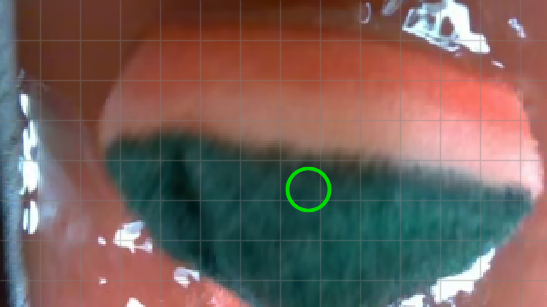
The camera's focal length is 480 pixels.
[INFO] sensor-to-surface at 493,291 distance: 0.092 m
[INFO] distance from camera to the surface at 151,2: 0.074 m
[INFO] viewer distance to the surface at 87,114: 0.082 m
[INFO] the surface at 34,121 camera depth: 0.084 m
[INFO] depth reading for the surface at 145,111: 0.076 m
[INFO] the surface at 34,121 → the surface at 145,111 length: 0.022 m
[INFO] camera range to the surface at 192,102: 0.073 m
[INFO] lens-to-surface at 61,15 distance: 0.075 m
